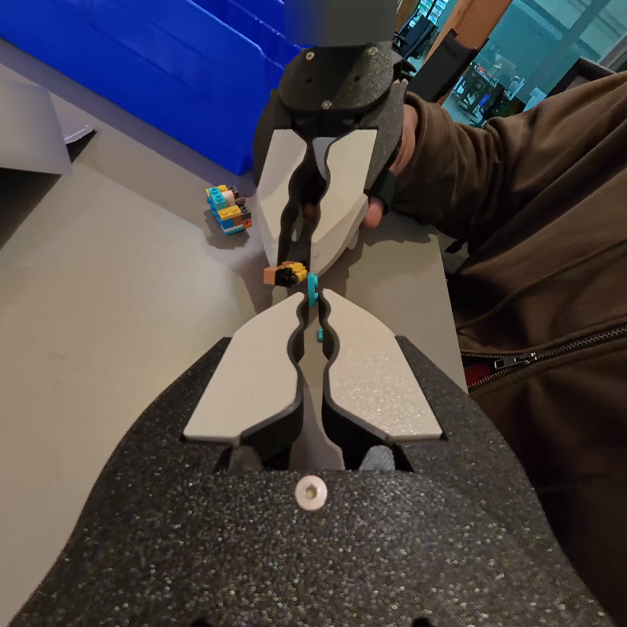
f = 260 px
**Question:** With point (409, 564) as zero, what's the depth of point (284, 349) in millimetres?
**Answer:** approximately 49 mm

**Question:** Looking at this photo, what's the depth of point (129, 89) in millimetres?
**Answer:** approximately 235 mm

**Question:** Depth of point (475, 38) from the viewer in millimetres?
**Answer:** approximately 1198 mm

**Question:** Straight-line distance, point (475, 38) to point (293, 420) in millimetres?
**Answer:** approximately 1863 mm

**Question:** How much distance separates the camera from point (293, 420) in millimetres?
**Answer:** approximately 72 mm

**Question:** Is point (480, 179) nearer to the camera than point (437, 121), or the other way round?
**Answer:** point (437, 121)

